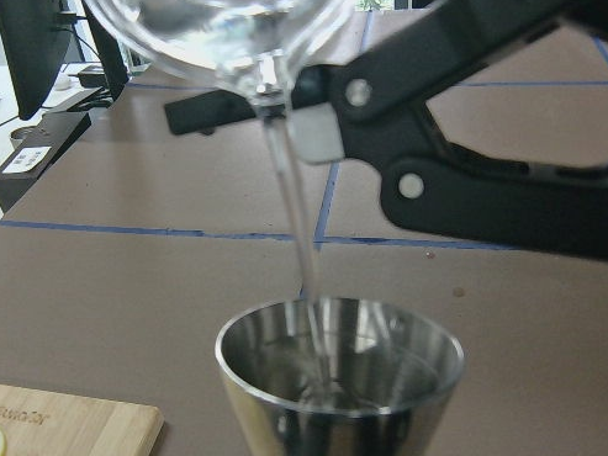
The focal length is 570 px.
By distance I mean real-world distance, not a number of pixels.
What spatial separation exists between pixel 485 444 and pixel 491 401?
0.039 m

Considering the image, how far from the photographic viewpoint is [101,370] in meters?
0.492

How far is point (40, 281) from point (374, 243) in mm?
355

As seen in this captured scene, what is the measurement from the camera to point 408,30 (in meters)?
0.138

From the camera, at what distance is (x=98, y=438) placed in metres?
0.416

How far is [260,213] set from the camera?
66.6 centimetres

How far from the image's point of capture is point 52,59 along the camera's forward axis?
3.174 ft

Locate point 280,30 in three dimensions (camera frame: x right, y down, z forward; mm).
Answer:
(-6, -53, 154)

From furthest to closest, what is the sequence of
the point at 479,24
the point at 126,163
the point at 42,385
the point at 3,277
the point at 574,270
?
the point at 126,163 > the point at 3,277 > the point at 574,270 > the point at 42,385 > the point at 479,24

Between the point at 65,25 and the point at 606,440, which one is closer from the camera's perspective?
the point at 606,440

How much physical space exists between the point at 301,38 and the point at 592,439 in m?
0.382

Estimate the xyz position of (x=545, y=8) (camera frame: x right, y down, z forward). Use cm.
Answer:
(5.0, -4.6, 12.1)

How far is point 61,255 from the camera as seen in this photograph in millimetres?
629

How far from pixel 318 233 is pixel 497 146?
28.3cm

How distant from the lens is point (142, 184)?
0.740m

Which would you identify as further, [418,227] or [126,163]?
[126,163]

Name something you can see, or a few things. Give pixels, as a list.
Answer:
- tilted glass cup [220,1]
- jigger [337,409]
- thin clear stream [295,222]

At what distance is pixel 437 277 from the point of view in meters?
0.554
